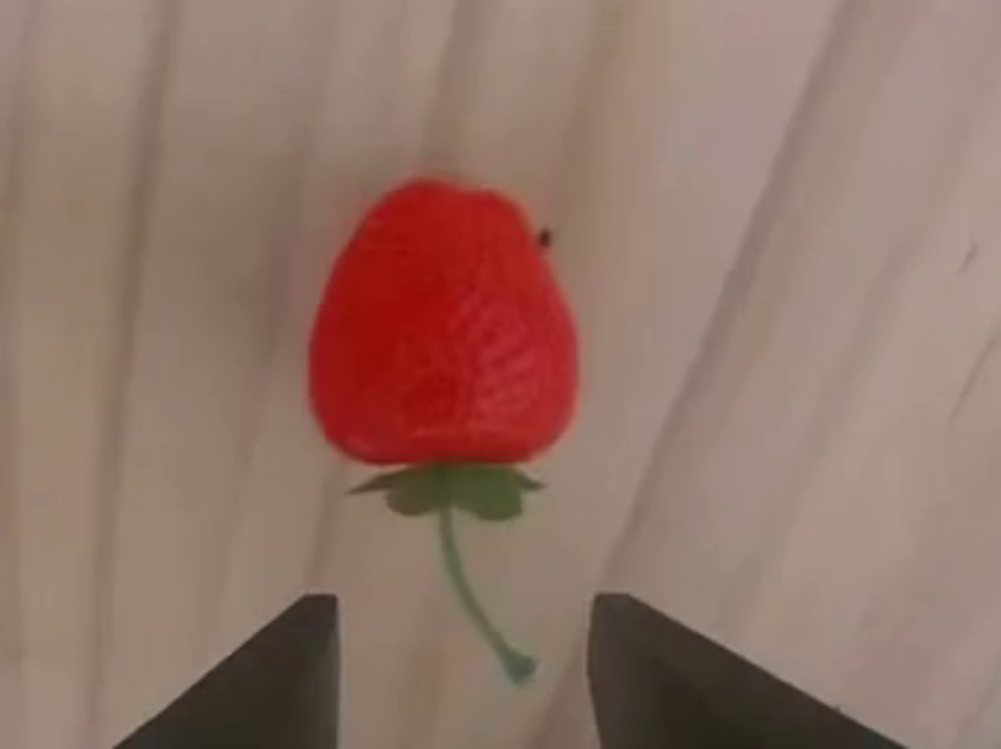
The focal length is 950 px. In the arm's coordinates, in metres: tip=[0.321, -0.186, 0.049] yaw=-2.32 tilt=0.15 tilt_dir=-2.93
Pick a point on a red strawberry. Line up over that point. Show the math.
Red strawberry: at (443, 340)
Where the gripper would land: (430, 486)
Error right in the image ~ 0.000 m
Error up in the image ~ 0.025 m
Image right, in the arm's axes = (cos(yaw), sin(yaw)) = (cos(-2.32), sin(-2.32)) = (-0.681, -0.732)
Image up, in the arm's axes = (-sin(yaw), cos(yaw)) = (0.732, -0.681)
Move = error right * image right + error up * image up = 0.000 * (-0.681, -0.732) + 0.025 * (0.732, -0.681) = (0.018, -0.017) m
Target = tip + move = (0.321, -0.186) + (0.018, -0.017) = (0.339, -0.203) m
Distance to move = sqrt(0.018**2 + (-0.017)**2) = 0.025 m
Lined up before moving (within 0.02 m)? 0.025 >= 0.02, so no
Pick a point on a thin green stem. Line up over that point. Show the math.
Thin green stem: at (516, 659)
Where the gripper would land: (430, 486)
Error right in the image ~ 0.025 m
Error up in the image ~ -0.058 m
Image right, in the arm's axes = (cos(yaw), sin(yaw)) = (cos(-2.32), sin(-2.32)) = (-0.681, -0.732)
Image up, in the arm's axes = (-sin(yaw), cos(yaw)) = (0.732, -0.681)
Move = error right * image right + error up * image up = 0.025 * (-0.681, -0.732) + (-0.058) * (0.732, -0.681) = (-0.059, 0.021) m
Target = tip + move = (0.321, -0.186) + (-0.059, 0.021) = (0.262, -0.165) m
Distance to move = sqrt((-0.059)**2 + 0.021**2) = 0.063 m
Lined up before moving (within 0.02 m)? 0.063 >= 0.02, so no
